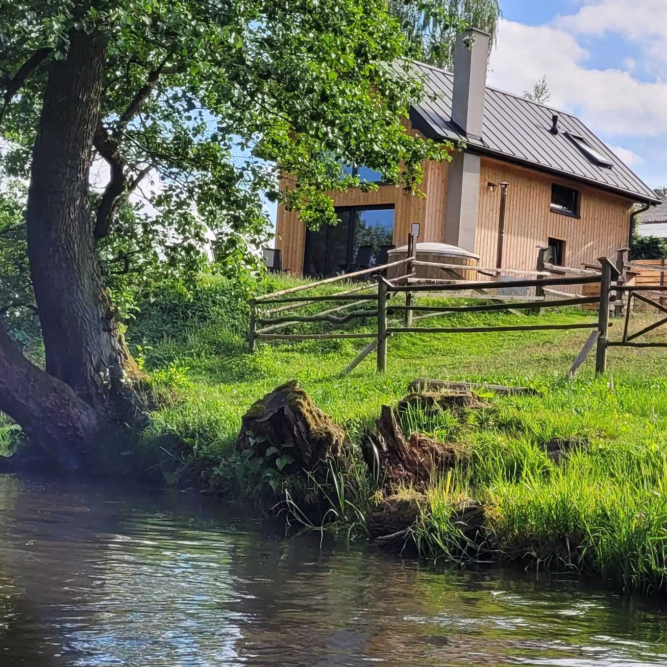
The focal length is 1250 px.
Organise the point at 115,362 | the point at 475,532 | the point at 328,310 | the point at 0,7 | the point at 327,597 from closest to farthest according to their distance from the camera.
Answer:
the point at 327,597 → the point at 475,532 → the point at 0,7 → the point at 115,362 → the point at 328,310

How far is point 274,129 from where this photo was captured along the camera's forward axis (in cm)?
1590

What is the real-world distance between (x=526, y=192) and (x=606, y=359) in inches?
770

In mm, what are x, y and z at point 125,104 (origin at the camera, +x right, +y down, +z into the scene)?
(-2788, -3089, 17074)

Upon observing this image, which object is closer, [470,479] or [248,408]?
[470,479]

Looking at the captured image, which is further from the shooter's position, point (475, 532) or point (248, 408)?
point (248, 408)

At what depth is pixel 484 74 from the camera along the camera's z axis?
110 feet

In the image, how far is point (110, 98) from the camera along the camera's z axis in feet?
55.5

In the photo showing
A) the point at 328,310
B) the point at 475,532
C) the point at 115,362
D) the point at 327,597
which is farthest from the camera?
the point at 328,310

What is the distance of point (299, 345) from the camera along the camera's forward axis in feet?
75.5

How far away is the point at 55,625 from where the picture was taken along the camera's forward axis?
6254 millimetres

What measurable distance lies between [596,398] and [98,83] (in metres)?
6.71

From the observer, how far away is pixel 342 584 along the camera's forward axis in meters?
8.07

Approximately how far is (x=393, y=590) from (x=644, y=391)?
651 cm

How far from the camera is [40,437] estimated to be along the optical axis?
598 inches

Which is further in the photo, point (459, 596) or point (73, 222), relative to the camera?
point (73, 222)

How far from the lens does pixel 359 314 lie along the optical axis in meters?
23.6

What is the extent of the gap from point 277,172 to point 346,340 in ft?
16.1

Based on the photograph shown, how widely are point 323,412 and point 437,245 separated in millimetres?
17621

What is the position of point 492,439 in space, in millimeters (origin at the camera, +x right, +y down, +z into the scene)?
(1403, 929, 10977)

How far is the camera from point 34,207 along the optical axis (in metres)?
14.8

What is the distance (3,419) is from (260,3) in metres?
12.3

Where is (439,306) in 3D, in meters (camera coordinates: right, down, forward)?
(1.69, -0.42, 19.81)
